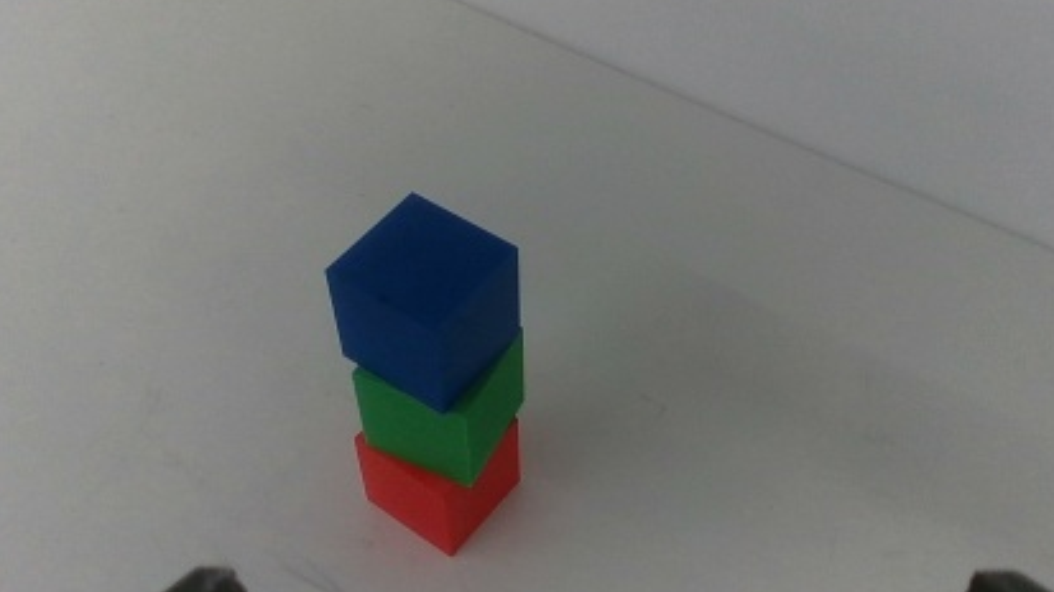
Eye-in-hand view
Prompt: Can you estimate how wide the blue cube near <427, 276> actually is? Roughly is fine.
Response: Probably around 7 centimetres.

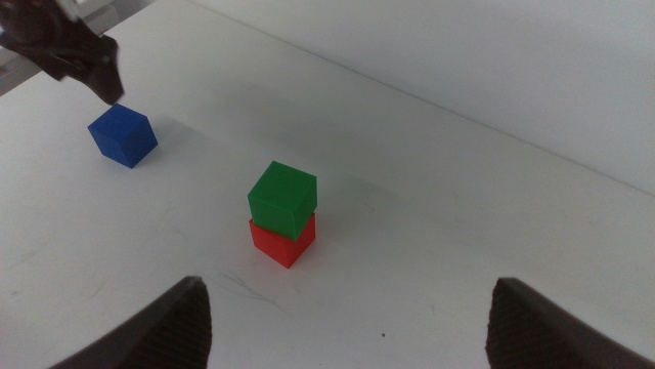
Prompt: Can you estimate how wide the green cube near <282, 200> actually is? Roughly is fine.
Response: Probably around 7 centimetres.

